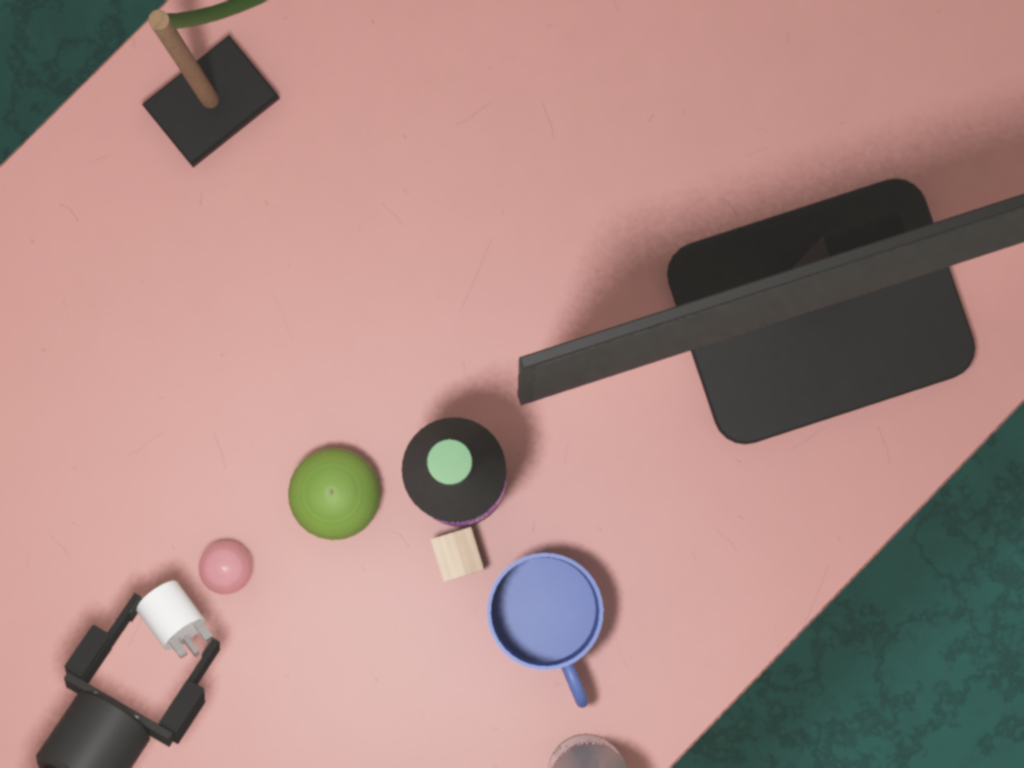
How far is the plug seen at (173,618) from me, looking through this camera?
roughly 1.66 metres
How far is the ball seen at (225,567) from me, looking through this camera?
roughly 1.78 metres
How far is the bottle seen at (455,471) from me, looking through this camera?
roughly 1.53 metres
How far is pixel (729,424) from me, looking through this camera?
roughly 1.82 metres
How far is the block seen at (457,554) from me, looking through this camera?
roughly 1.77 metres
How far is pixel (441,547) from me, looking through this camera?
roughly 1.77 metres
